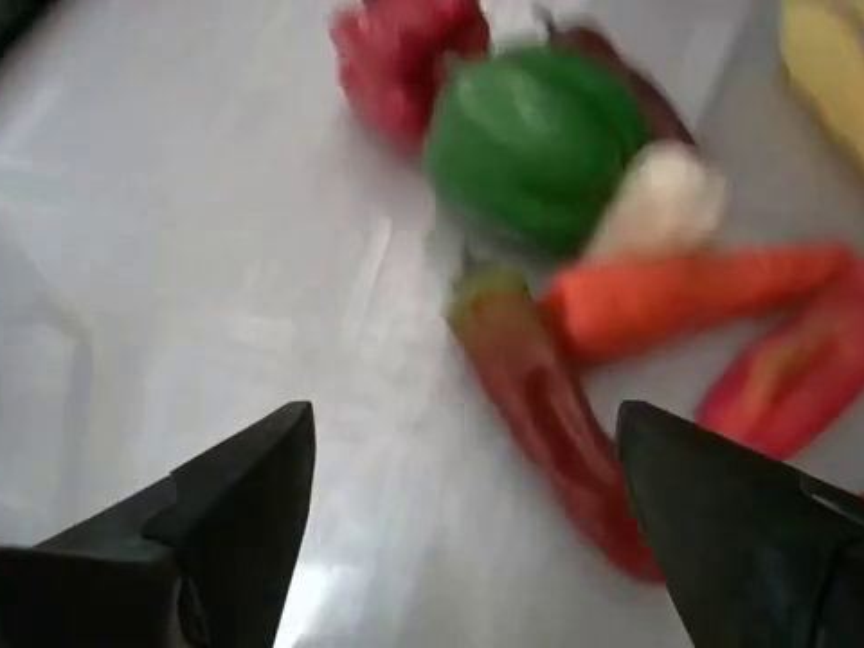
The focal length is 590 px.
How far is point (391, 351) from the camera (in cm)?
24.9
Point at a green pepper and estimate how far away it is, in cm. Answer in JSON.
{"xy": [531, 146], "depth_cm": 21.6}
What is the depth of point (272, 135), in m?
0.308
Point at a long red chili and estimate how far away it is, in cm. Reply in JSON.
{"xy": [553, 423], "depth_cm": 20.0}
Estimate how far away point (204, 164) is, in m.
0.300
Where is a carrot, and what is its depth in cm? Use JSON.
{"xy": [695, 287], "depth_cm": 22.4}
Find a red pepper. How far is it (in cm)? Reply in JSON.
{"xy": [821, 351], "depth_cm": 20.8}
